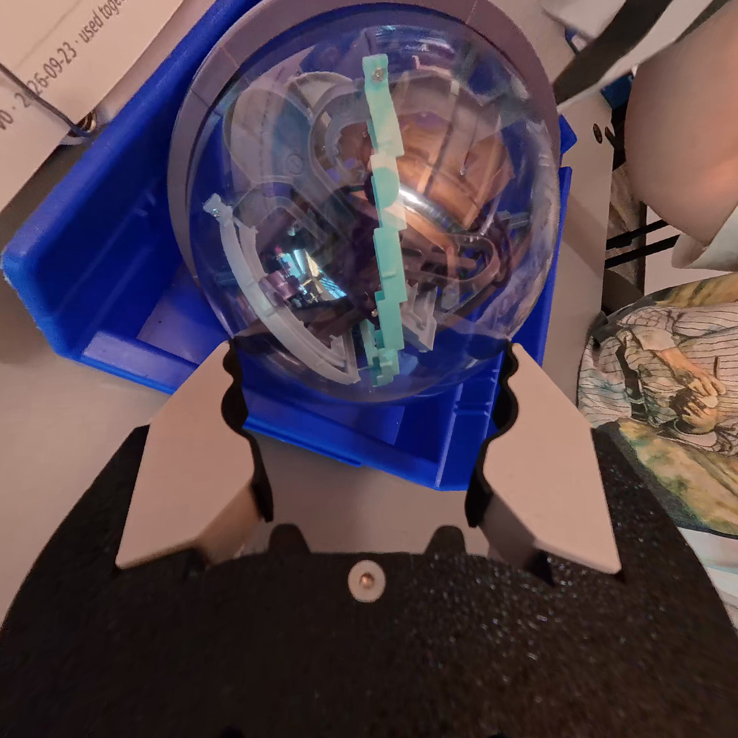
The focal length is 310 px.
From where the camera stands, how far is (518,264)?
0.368 feet

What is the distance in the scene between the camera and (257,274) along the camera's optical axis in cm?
10.3

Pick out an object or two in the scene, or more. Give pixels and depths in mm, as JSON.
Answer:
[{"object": "blue bin", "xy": [100, 279], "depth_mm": 107}, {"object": "patterned cloth", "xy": [659, 399], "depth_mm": 343}, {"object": "maze ball", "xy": [359, 200], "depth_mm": 96}]

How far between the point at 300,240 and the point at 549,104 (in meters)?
0.10

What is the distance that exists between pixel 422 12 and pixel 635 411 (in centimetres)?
42.2

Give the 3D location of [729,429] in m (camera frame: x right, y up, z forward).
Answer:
(0.347, -0.059, 0.298)

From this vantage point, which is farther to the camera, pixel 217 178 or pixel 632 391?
pixel 632 391

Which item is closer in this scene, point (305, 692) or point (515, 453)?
point (305, 692)

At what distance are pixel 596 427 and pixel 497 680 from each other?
43.0 centimetres

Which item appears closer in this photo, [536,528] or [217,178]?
[536,528]

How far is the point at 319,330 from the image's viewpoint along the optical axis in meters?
0.11

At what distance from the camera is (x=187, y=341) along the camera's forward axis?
17.8 cm

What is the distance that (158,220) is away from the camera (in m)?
0.12

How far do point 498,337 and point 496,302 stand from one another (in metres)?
0.01

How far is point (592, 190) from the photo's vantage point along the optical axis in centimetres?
51.2

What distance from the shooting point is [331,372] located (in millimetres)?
116

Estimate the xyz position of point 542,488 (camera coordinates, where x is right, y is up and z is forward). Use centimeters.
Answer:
(3.9, -2.7, 6.9)

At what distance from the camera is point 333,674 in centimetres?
4.1
